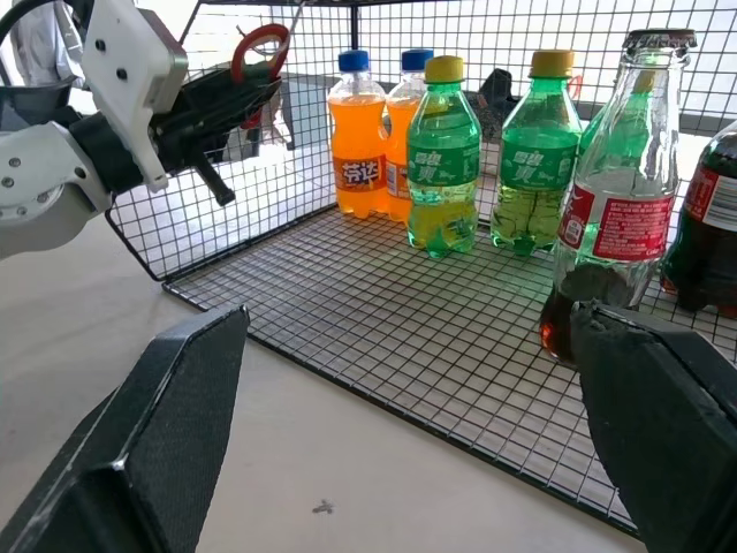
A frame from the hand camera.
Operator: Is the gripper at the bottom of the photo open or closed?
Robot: It is open.
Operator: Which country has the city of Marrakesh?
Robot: Morocco
Operator: Estimate the extra distance from the camera to the surface at <516, 386> compared with the surface at <553, 469>. Give it in metres.
Robot: 0.05
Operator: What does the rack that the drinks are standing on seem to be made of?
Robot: It seems to be made of black metal wire mesh.
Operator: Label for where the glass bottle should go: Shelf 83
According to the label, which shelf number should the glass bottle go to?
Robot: Shelf 83
Operator: Is the surface at <316, 286> at a shallower depth than the surface at <69, 153>?
Robot: No
Operator: Compute the depth of the dark bottle seen at <708, 229> in camera coordinates. Give it in metres.
Robot: 0.29
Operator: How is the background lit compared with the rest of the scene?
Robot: The background is very bright, with strong light coming from behind the rack.
